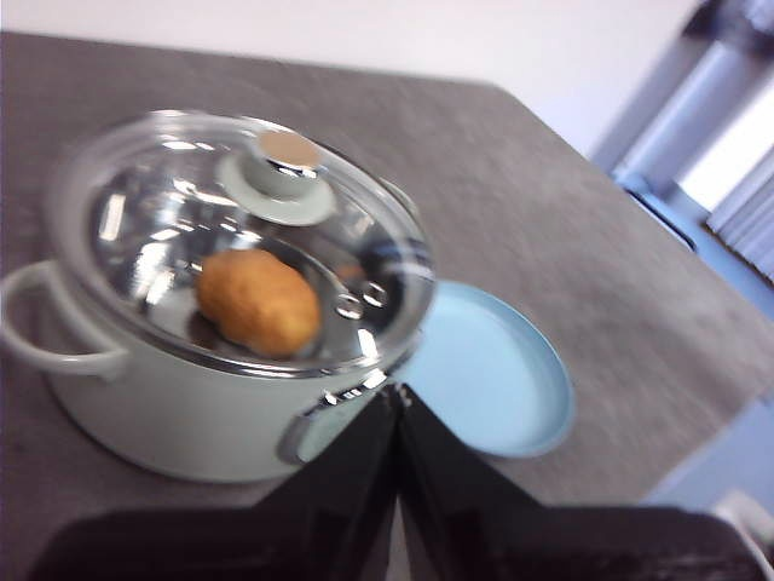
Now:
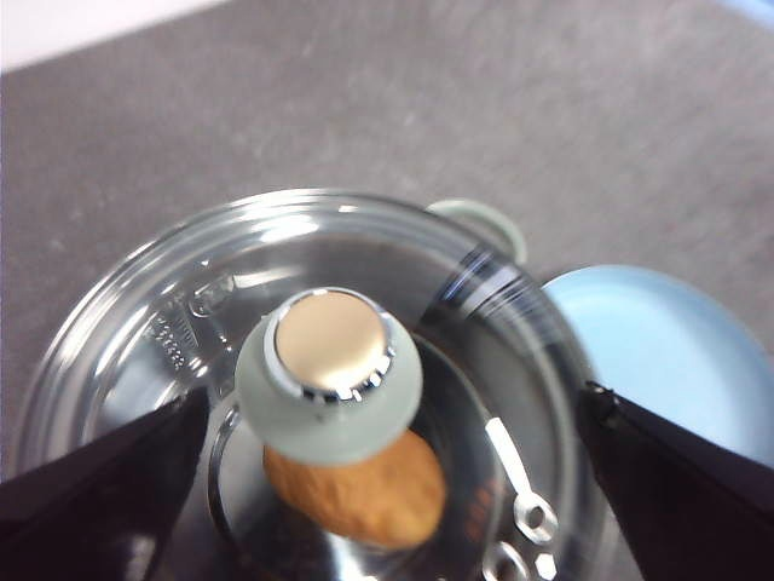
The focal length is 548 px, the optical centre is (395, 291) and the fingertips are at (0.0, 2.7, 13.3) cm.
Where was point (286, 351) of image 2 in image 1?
[262, 144]
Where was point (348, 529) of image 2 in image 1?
[246, 317]
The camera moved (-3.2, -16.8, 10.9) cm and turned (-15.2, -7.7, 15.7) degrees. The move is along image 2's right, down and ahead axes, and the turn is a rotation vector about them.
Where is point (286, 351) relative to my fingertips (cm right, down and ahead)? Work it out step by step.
Same point in image 1: (262, 144)
Lens distortion: small
Corrected for the turn = (262, 144) rotated by (15.2, 7.7, -15.7) degrees = (270, 18)
Disparity in y = 18 − 351 = -333 px
Pixels from centre = 18 − 291 = -273 px
Depth = (focal length × move down − pixels from centre × move ahead) ÷ disparity = (548 × (-16.8) − (-273) × 10.9) ÷ (-333) = (-9206.4 − (-2975.7)) ÷ (-333) = -6230.7 ÷ (-333) = 18.7 cm
Right of the camera = (x − centre x) × depth ÷ focal length = (286 − 395) × 18.7 ÷ 548 = -3.7 cm
Down from the camera = (y − centre y) × depth ÷ focal length = (351 − 291) × 18.7 ÷ 548 = 2.0 cm
From the fingertips = (right, down, depth) − fingertips = (-3.7, 2.0, 18.7) − (0.0, 2.7, 13.3) = (-3.7, -0.7, 5.4) cm
Between the fingers? no
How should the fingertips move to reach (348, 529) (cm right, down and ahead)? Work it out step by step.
Same point in image 1: (246, 317)
Lens distortion: small
Corrected for the turn = (246, 317) rotated by (15.2, 7.7, -15.7) degrees = (313, 202)
Disparity in y = 202 − 529 = -327 px
Pixels from centre = 202 − 291 = -89 px
Depth = (focal length × move down − pixels from centre × move ahead) ÷ disparity = (548 × (-16.8) − (-89) × 10.9) ÷ (-327) = (-9206.4 − (-970.1)) ÷ (-327) = -8236.3 ÷ (-327) = 25.2 cm
Right of the camera = (x − centre x) × depth ÷ focal length = (348 − 395) × 25.2 ÷ 548 = -2.2 cm
Down from the camera = (y − centre y) × depth ÷ focal length = (529 − 291) × 25.2 ÷ 548 = 10.9 cm
From the fingertips = (right, down, depth) − fingertips = (-2.2, 10.9, 25.2) − (0.0, 2.7, 13.3) = (-2.2, 8.2, 11.9) cm
Between the fingers? no
